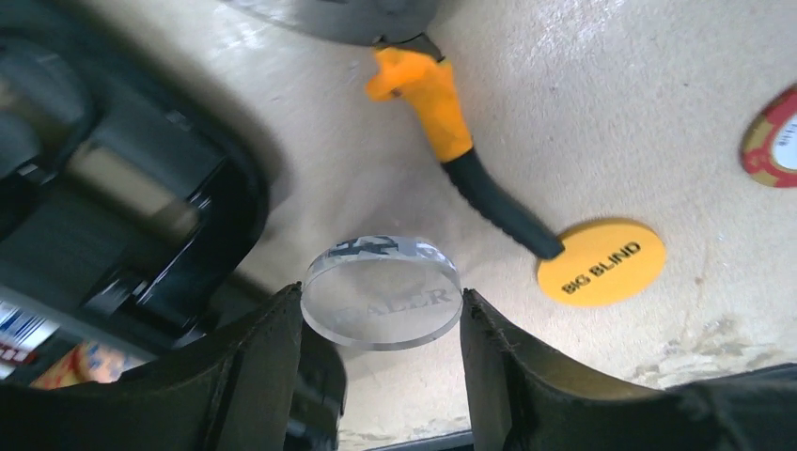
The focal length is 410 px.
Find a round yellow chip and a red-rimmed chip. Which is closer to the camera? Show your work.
Round yellow chip: at (607, 267), depth ≈ 15.9 cm
Red-rimmed chip: at (771, 140), depth ≈ 11.9 cm
Depths: 11.9 < 15.9
Closer: red-rimmed chip
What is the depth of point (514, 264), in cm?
16.4
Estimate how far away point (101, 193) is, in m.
0.146
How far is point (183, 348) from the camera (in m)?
0.089
